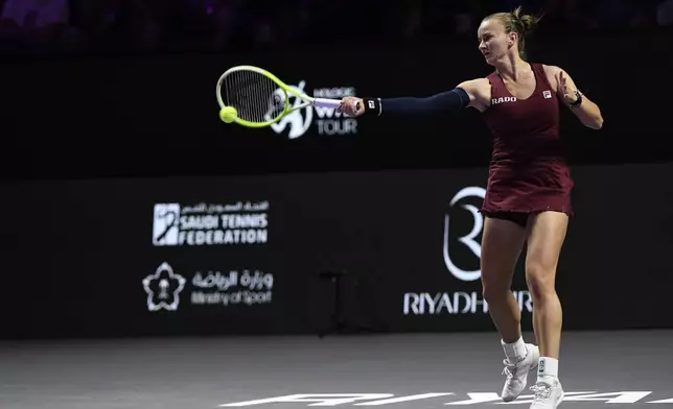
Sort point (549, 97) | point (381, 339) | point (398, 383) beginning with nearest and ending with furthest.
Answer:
point (549, 97) < point (398, 383) < point (381, 339)

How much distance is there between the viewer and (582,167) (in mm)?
23625

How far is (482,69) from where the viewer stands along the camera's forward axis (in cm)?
2384

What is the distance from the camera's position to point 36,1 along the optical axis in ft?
89.9

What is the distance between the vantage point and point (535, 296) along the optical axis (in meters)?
10.9

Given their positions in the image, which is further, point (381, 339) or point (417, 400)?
point (381, 339)

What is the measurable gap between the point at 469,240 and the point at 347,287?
4.55 feet

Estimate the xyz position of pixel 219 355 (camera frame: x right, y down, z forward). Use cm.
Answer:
(-89, 115, 2034)

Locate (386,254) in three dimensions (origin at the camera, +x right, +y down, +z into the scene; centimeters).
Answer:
(45, 45, 2442)

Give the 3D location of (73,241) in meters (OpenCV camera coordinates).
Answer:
(-2.57, 0.36, 26.14)

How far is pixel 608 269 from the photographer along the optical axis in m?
23.3

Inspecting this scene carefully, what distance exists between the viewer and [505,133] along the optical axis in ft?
36.9

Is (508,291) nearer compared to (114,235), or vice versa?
(508,291)

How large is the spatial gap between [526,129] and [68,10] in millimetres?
16467

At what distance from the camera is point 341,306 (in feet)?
80.6

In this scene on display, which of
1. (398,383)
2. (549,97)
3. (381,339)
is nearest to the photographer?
(549,97)

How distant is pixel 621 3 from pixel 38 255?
635cm

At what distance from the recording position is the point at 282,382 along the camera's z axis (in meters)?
15.4

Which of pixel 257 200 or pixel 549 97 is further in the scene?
pixel 257 200

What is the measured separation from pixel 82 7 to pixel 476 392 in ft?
47.3

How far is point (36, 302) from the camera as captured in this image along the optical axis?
26.2 metres

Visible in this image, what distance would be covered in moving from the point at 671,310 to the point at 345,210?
11.4 ft

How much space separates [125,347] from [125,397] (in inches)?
344
